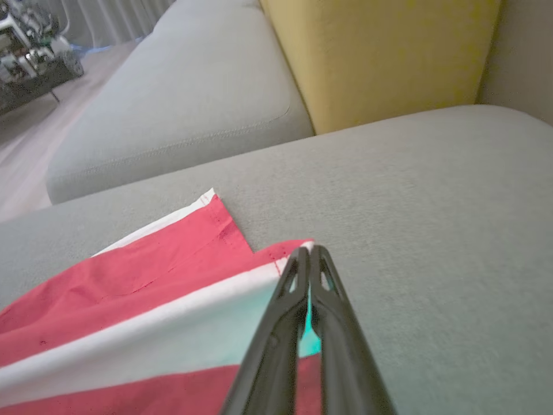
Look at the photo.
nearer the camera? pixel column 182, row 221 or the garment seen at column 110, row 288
the garment seen at column 110, row 288

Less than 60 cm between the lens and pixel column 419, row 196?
yes

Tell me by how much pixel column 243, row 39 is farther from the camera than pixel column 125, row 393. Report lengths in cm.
about 71.9 cm

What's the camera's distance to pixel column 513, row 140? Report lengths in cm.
about 31.6 cm

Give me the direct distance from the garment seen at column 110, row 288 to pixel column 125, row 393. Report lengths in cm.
about 9.3 cm

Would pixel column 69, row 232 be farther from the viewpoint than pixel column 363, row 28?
no

